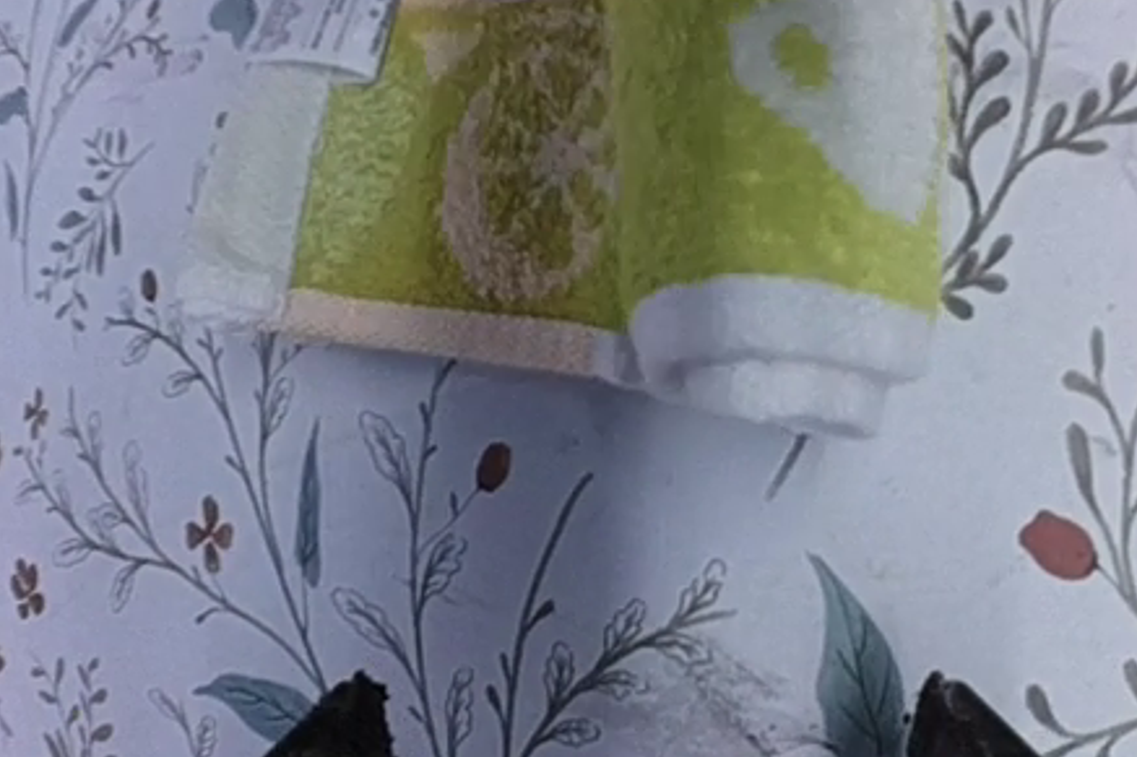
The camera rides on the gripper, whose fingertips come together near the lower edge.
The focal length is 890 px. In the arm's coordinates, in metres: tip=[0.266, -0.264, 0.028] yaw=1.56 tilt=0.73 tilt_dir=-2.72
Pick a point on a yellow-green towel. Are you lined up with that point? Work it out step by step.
Yellow-green towel: pixel (581, 115)
Going straight down, the gripper lands at: (717, 680)
Offset right in the image ~ -0.016 m
Offset up in the image ~ 0.083 m
Image right, in the arm's axes = (cos(yaw), sin(yaw)) = (cos(1.56), sin(1.56)) = (0.011, 1.000)
Image up, in the arm's axes = (-sin(yaw), cos(yaw)) = (-1.000, 0.011)
Move = offset right * image right + offset up * image up = -0.016 * (0.011, 1.000) + 0.083 * (-1.000, 0.011) = (-0.083, -0.015) m
Goal = tip + move = (0.266, -0.264) + (-0.083, -0.015) = (0.183, -0.279) m
Length of the move = sqrt((-0.083)**2 + (-0.015)**2) = 0.084 m
Lined up (within 0.02 m)? 0.084 >= 0.02, so no
